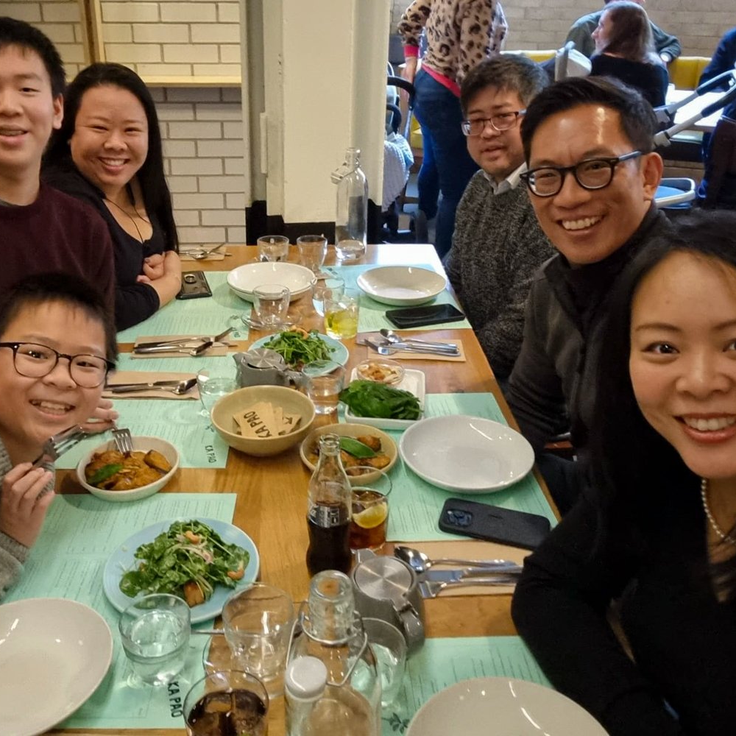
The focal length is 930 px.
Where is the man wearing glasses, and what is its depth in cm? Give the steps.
Location: (588, 243)
Endpoints: (558, 504), (604, 81)
Span in pixels = √((604 - 558)² + (504 - 81)²) = 425 px
Real span ≈ 61.8 cm
Distance from the camera = focal length · real span / span in pixels = 930 · 61.8 / 425 = 135.2 cm
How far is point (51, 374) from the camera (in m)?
1.117
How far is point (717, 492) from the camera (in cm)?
93.2
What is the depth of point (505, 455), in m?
1.220
